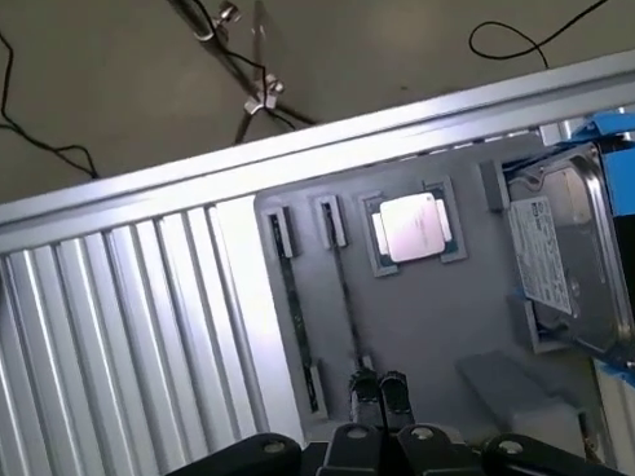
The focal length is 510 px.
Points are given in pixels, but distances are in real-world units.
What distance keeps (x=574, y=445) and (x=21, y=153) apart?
4.429ft

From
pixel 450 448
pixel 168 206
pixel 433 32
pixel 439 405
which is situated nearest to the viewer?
pixel 450 448

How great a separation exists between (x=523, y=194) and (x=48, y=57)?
1.29 meters

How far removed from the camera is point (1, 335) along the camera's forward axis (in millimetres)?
382

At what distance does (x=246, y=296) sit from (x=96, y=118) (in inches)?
40.94

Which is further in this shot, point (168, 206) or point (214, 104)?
point (214, 104)

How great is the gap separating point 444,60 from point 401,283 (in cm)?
99.5

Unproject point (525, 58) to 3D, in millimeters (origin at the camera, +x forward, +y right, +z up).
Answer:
(1189, 495, 426)

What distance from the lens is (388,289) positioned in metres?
0.35

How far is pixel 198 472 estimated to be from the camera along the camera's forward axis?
9.1 centimetres

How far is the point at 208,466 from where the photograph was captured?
0.305 feet

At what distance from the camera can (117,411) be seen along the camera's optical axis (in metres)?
0.37

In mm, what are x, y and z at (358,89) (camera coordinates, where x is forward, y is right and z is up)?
(1212, 99, 353)

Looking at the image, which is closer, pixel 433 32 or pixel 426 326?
pixel 426 326

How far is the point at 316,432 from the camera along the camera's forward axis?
14.10 inches

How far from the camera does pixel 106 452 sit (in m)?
0.38

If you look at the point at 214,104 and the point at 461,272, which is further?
the point at 214,104

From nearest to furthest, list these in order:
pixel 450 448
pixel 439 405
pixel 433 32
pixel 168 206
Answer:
1. pixel 450 448
2. pixel 439 405
3. pixel 168 206
4. pixel 433 32

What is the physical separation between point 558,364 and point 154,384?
28.7cm

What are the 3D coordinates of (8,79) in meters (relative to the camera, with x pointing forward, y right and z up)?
(1.250, -0.748, 0.384)

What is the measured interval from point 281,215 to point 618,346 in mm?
209

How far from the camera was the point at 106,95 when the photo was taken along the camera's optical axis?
1231 millimetres

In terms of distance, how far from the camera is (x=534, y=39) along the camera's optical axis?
118.7cm
